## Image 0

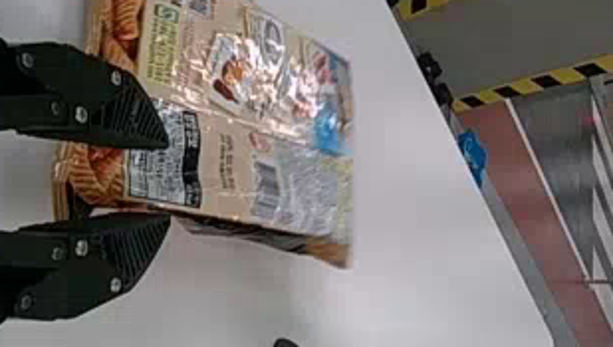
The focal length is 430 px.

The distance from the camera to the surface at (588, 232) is fifteen feet.
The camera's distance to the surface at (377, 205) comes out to two feet.
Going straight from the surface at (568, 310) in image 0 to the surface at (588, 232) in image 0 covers four feet.
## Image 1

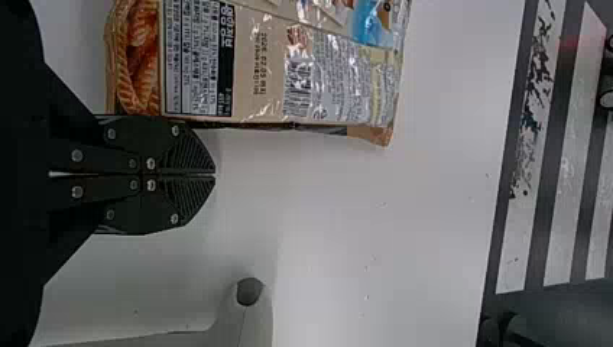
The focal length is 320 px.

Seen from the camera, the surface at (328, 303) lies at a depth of one foot.
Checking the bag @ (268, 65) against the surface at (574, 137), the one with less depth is the bag @ (268, 65).
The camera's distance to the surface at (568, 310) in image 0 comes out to twelve feet.
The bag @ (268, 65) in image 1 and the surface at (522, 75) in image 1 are eight feet apart.
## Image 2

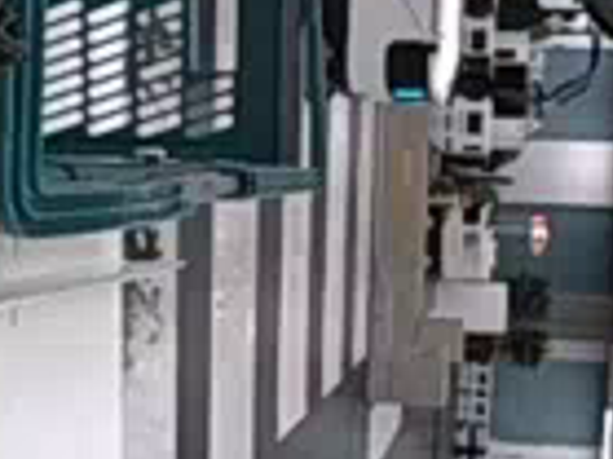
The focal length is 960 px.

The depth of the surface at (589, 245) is thirty-seven feet.
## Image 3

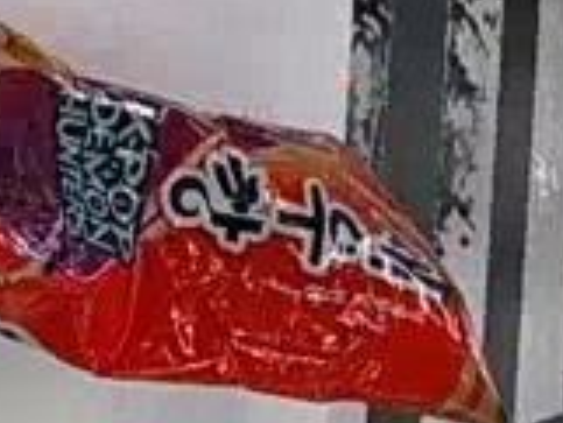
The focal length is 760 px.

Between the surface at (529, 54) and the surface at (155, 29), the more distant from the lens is the surface at (529, 54).
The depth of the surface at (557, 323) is eleven feet.
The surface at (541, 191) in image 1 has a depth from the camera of seven feet.
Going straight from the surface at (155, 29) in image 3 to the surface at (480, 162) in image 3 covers eight feet.
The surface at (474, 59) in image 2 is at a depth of thirty feet.
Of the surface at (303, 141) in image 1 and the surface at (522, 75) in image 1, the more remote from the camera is the surface at (522, 75) in image 1.
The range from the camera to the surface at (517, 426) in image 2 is thirty-eight feet.
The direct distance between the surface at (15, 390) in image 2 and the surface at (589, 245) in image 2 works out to thirty-seven feet.
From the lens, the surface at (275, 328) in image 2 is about thirteen feet away.
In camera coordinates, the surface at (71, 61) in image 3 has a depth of one foot.
